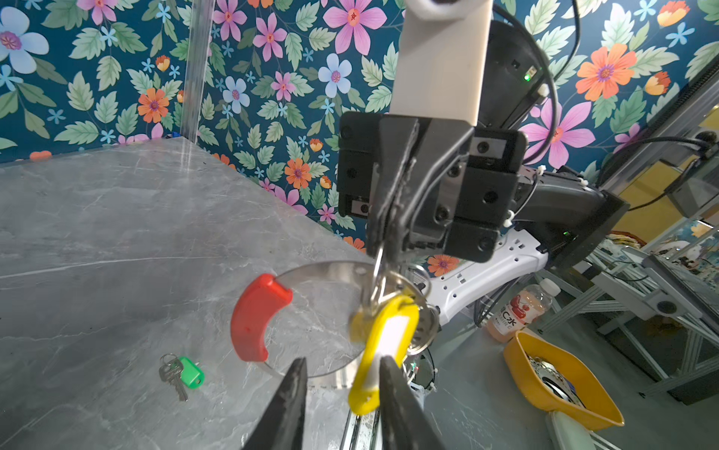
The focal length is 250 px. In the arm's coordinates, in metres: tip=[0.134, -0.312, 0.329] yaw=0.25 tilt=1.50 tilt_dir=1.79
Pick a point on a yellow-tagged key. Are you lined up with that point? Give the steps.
Yellow-tagged key: at (398, 317)
Spot straight below the gripper: (342, 373)
Offset right in the image ≈ 0.010 m
Offset up in the image ≈ 0.007 m
Image right, in the arm's axes = (cos(yaw), sin(yaw)) = (cos(0.25), sin(0.25)) = (0.969, 0.247)
Image up, in the arm's axes = (-sin(yaw), cos(yaw)) = (-0.247, 0.969)
Move = offset right × image right + offset up × image up = 0.010 × (0.969, 0.247) + 0.007 × (-0.247, 0.969) = (0.008, 0.009) m
Target = tip + move = (0.134, -0.312) + (0.008, 0.009) = (0.142, -0.303) m
Distance to move = √(0.008² + 0.009²) = 0.012 m
Lined up (within 0.02 m)? 0.012 < 0.02, so yes
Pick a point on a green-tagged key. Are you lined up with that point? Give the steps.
Green-tagged key: at (193, 375)
Spot straight below the gripper: (342, 373)
Offset right in the image ≈ -0.083 m
Offset up in the image ≈ 0.140 m
Image right, in the arm's axes = (cos(yaw), sin(yaw)) = (cos(0.25), sin(0.25)) = (0.969, 0.247)
Image up, in the arm's axes = (-sin(yaw), cos(yaw)) = (-0.247, 0.969)
Move = offset right × image right + offset up × image up = -0.083 × (0.969, 0.247) + 0.140 × (-0.247, 0.969) = (-0.115, 0.115) m
Target = tip + move = (0.134, -0.312) + (-0.115, 0.115) = (0.019, -0.197) m
Distance to move = √((-0.115)² + 0.115²) = 0.163 m
Lined up (within 0.02 m)? 0.163 ≥ 0.02, so no
